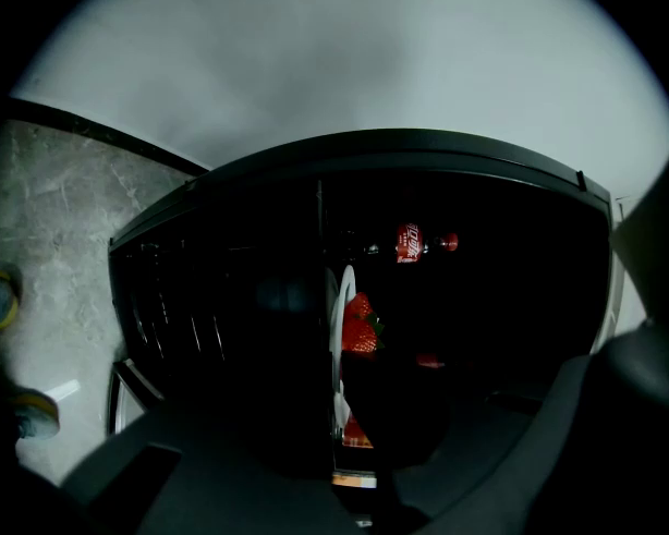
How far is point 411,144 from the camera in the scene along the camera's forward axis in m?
0.08

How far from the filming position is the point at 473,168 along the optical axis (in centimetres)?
7.3

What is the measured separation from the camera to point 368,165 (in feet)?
0.27

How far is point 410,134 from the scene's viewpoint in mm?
76

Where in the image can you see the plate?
(341, 304)

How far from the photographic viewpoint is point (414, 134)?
7.6 centimetres

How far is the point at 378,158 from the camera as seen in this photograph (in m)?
0.08

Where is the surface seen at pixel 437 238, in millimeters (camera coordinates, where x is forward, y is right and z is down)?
(199, 139, -40)

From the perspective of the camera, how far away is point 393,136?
0.257 feet

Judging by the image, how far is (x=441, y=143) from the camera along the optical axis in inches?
2.92

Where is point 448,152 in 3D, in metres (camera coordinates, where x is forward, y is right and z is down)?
(0.075, 0.068, -0.069)
